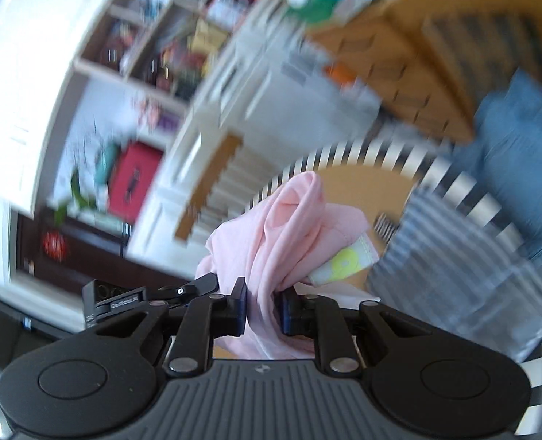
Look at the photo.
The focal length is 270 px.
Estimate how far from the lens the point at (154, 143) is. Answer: 126.8 centimeters
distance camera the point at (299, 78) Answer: 120.2 centimeters
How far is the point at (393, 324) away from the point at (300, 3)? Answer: 82.1 centimeters
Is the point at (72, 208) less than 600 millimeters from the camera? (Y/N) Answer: N
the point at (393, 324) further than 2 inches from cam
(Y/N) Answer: Y
